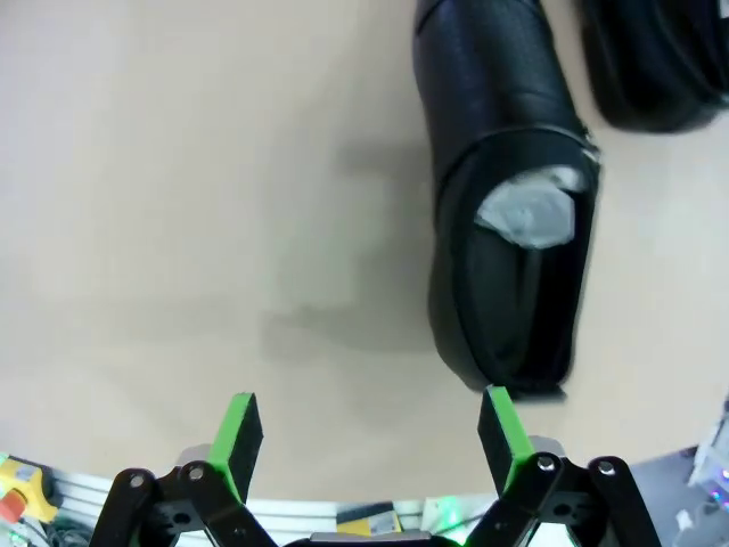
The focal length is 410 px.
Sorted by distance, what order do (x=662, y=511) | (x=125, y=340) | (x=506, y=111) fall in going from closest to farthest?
(x=506, y=111), (x=125, y=340), (x=662, y=511)

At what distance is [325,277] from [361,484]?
16.0 cm

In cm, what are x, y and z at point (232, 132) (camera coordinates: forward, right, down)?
(22.2, -7.7, -8.7)

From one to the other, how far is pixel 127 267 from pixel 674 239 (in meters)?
0.399

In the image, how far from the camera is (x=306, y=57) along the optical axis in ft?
0.707

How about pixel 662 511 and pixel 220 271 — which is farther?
pixel 662 511

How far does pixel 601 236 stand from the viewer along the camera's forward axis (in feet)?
0.836

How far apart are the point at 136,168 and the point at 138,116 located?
32 millimetres

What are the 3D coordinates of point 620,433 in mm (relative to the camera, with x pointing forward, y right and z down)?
(298, 225, 134)

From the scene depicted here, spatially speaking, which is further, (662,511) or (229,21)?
(662,511)

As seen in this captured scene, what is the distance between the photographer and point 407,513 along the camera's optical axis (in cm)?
44.1

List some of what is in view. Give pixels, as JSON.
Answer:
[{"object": "shoe", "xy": [510, 194]}]

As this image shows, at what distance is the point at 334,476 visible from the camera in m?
0.279

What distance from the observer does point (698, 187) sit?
253 mm

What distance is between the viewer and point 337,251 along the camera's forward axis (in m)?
0.243

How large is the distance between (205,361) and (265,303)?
0.058m

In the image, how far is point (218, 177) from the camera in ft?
0.743

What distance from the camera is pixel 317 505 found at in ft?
1.445
